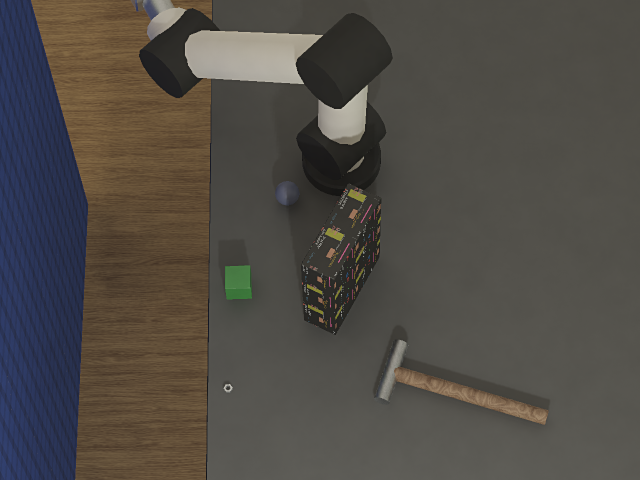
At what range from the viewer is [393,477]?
294.7 cm

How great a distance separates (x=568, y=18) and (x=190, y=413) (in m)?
1.217

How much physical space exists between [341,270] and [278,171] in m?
0.382

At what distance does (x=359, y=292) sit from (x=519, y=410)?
0.348 metres

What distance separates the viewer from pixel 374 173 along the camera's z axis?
3169 mm

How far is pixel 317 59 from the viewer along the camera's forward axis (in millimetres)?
2843

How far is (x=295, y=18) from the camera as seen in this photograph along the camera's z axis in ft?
11.007

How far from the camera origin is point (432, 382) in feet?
9.821

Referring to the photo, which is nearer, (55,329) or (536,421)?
(536,421)

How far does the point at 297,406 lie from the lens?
9.860 ft

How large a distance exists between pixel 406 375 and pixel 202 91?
1453 millimetres

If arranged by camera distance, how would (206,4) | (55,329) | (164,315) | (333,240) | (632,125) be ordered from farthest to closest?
(206,4) > (164,315) > (55,329) > (632,125) > (333,240)

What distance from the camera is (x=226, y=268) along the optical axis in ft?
10.088

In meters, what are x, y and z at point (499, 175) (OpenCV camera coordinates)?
(0.320, -0.115, 3.197)

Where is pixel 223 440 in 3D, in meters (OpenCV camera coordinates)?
(-0.160, 0.333, 2.980)

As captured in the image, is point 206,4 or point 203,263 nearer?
point 203,263

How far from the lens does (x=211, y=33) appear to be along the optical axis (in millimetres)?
3046
